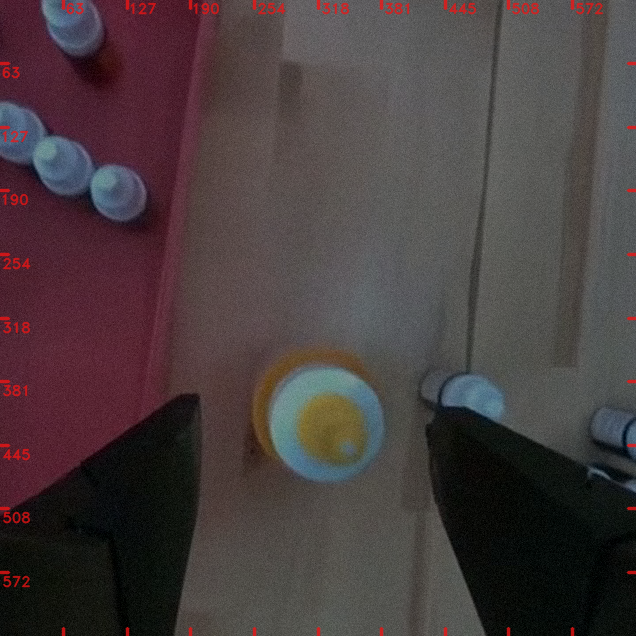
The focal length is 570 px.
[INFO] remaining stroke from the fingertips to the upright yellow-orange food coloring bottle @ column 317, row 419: 1.6 cm.
